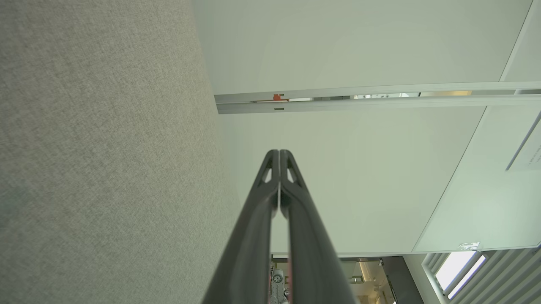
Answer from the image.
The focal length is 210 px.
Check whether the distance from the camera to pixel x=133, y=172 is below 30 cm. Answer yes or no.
yes
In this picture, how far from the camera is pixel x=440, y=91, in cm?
68.6 cm
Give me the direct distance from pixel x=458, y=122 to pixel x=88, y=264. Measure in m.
1.042 m
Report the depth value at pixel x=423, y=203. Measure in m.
0.956 m
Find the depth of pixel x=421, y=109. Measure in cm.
72.8 cm
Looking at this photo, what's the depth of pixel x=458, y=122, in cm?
74.0 cm
